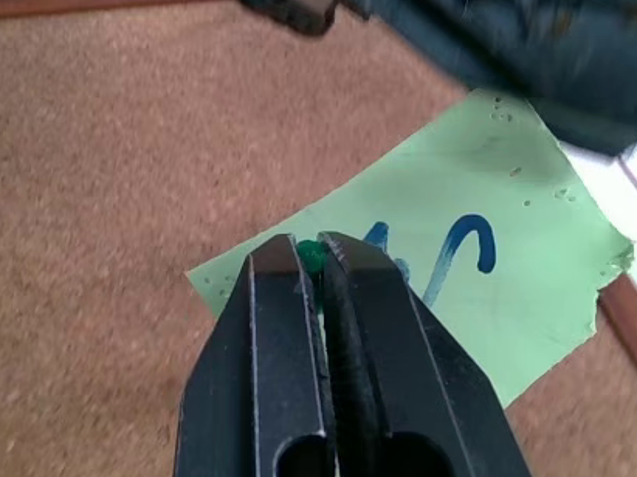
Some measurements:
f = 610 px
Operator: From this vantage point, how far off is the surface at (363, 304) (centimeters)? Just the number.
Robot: 7.2
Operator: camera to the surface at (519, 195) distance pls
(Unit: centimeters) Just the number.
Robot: 11.2
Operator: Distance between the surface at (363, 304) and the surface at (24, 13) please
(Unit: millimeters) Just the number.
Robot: 229
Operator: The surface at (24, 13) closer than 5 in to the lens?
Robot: Nope.
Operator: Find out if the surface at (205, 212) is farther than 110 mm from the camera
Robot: Yep.
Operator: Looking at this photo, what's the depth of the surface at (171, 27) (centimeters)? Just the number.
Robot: 25.2
